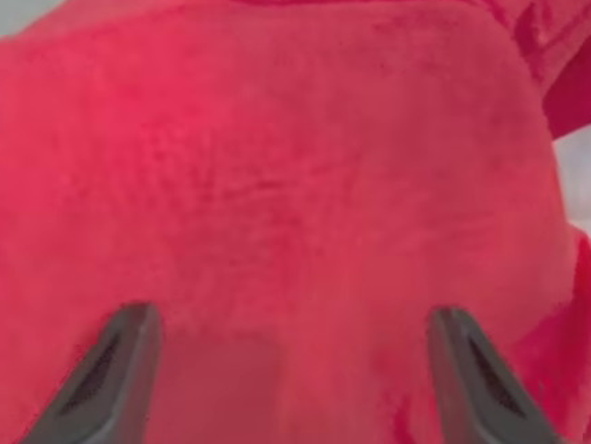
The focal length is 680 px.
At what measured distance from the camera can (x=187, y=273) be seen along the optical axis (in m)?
0.104

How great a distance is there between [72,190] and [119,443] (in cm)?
3.8

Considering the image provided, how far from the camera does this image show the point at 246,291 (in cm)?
10.7

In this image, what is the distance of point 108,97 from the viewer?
0.101 m

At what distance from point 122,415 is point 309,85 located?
5.7 cm

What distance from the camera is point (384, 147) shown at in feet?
0.368

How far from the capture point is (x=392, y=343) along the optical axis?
0.395 feet

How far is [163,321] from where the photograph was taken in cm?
10.3

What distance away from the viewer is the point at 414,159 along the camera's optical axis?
11.5 cm

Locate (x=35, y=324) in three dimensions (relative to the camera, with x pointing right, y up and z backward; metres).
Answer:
(-0.039, -0.015, -0.098)

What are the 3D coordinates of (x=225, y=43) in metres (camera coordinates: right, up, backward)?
(-0.010, 0.027, -0.104)

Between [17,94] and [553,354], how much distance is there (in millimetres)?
136

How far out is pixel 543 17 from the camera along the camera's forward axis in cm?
12.3

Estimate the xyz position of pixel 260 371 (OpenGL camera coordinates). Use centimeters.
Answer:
(-0.6, -2.5, -11.0)

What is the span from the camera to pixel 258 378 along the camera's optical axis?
0.111 metres

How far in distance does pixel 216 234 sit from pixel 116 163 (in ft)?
0.060

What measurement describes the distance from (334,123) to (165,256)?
34 mm

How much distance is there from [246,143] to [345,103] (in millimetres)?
18
